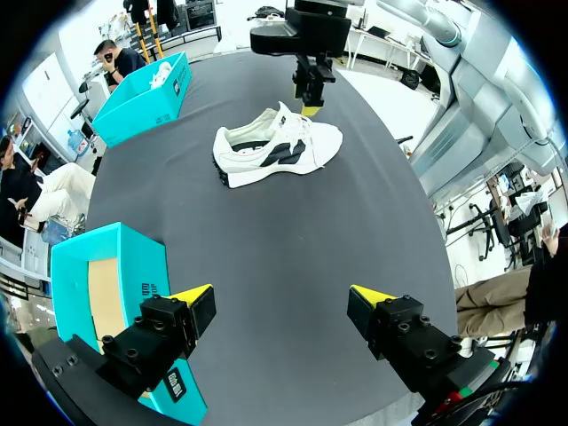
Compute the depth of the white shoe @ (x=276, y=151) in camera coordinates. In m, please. 0.332m
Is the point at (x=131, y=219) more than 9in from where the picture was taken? Yep
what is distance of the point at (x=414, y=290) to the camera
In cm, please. 31.7cm
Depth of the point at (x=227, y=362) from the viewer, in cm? 25.4cm
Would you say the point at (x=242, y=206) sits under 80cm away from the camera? Yep
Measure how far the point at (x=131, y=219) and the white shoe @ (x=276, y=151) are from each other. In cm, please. 36.6cm
